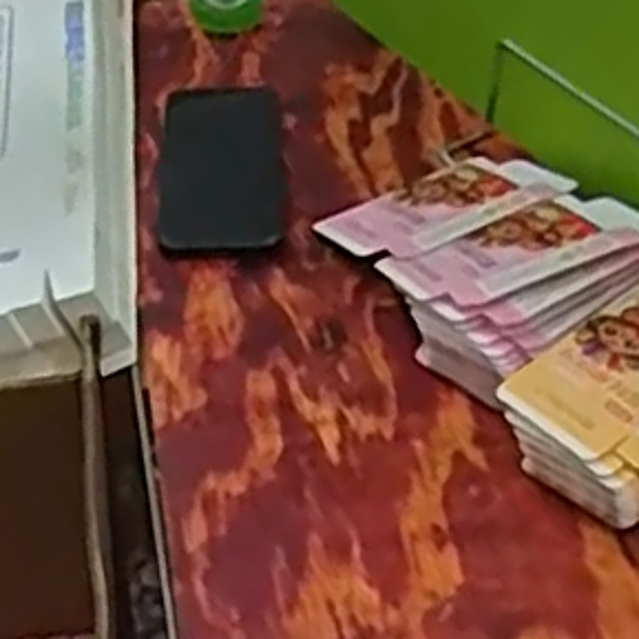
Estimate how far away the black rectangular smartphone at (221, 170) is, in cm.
81.3
